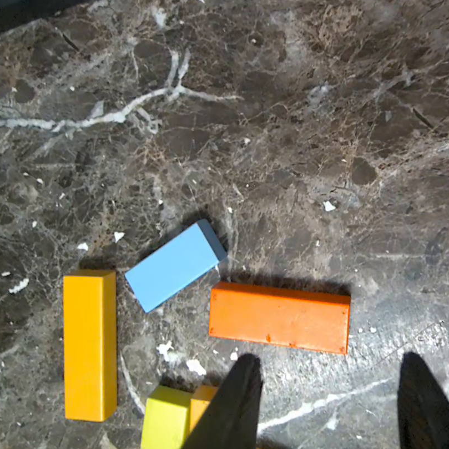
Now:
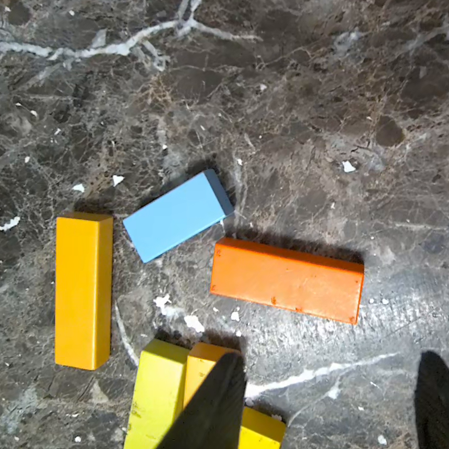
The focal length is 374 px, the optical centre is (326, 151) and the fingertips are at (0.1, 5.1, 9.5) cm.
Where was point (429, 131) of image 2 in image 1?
[398, 168]
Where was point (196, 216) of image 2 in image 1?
[191, 264]
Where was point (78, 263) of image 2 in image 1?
[85, 318]
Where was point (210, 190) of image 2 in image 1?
[204, 239]
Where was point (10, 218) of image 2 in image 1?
[20, 280]
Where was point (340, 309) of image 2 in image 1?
[331, 341]
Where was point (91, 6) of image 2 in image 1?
[89, 82]
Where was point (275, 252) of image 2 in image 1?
[267, 292]
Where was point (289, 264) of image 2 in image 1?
[280, 302]
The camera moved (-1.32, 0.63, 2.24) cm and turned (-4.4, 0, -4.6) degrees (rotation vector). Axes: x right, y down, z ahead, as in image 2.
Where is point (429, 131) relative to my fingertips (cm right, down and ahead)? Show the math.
Same point in image 1: (398, 168)
Lens distortion: small
Corrected for the turn = (398, 168) rotated by (4.4, 0, 4.6) degrees = (397, 145)
Shift in x = 397 - 429 = -32 px
Pixels from centre = 397 - 326 = 71 px
Depth = (focal length * move right - pixels from centre * move ahead) / shift = (374 * (-1.32) - 71 * 2.24) / (-32) = (-493.68 - 159.04) / (-32) = -652.72 / (-32) = 20.4 cm
Right of the camera = (x - centre x) * depth / focal length = (429 - 326) * 20.4 / 374 = 5.6 cm
Down from the camera = (y - centre y) * depth / focal length = (131 - 151) * 20.4 / 374 = -1.1 cm
Offset = (right, down, depth) - fingertips = (5.6, -1.1, 20.4) - (0.1, 5.1, 9.5) = (5.5, -6.2, 10.9) cm
If I closed now, would that point be between the fingertips? no
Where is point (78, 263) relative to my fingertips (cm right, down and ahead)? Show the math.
Same point in image 1: (85, 318)
Lens distortion: small
Corrected for the turn = (85, 318) rotated by (4.4, 0, 4.6) degrees = (81, 266)
Shift in x = 81 - 78 = 3 px, too small to triangulate
Depth by eye ~ 23.4 cm
Right of the camera ~ -15.5 cm
Down from the camera ~ 6.5 cm
Offset = (right, down, depth) - fingertips = (-15.5, 6.5, 23.4) - (0.1, 5.1, 9.5) = (-15.6, 1.4, 13.9) cm
If I closed now, would that point be between the fingertips? no
